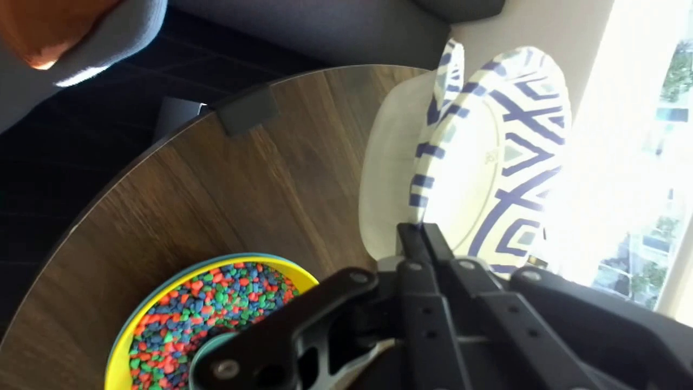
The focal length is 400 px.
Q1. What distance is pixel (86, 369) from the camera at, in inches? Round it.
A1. 13 inches

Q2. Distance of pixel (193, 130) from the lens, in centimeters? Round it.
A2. 32 centimeters

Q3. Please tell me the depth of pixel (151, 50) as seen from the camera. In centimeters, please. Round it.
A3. 115 centimeters

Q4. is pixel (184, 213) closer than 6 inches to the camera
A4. no

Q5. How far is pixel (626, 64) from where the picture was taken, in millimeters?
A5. 982 millimeters

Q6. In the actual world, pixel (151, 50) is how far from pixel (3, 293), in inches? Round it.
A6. 31 inches

